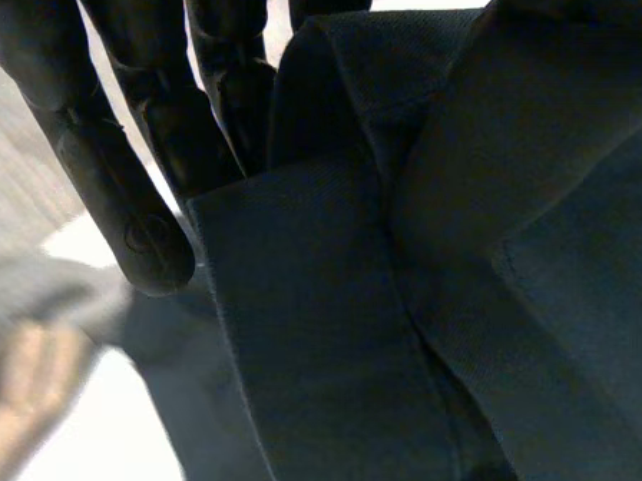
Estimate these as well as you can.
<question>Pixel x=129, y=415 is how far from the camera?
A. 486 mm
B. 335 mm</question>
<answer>B.</answer>
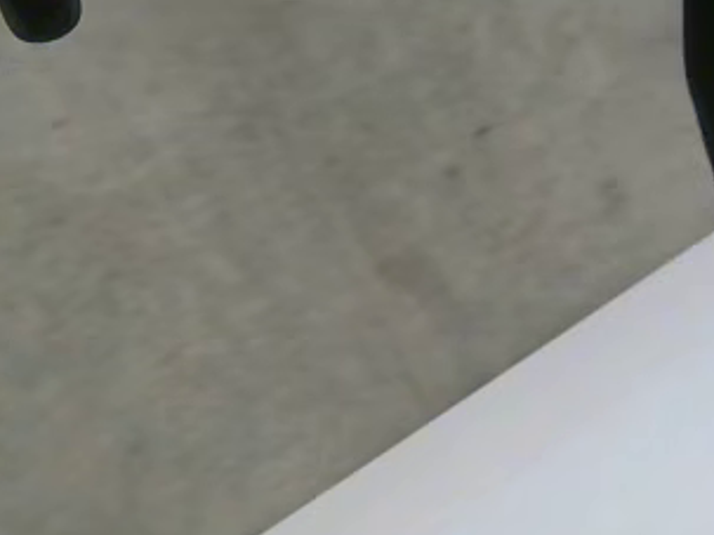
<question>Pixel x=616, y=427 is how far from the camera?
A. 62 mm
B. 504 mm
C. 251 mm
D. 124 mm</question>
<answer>B.</answer>
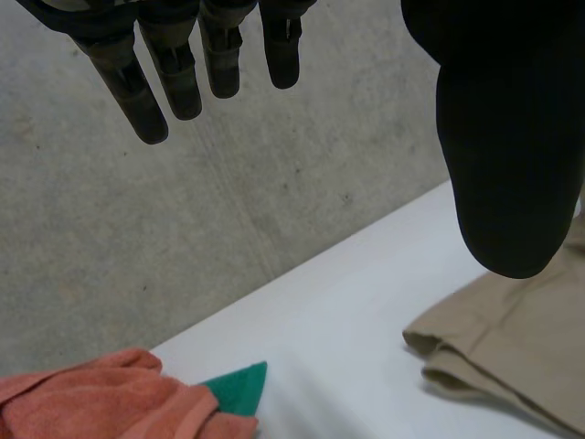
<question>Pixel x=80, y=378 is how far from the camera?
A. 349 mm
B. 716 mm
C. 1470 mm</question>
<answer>A.</answer>
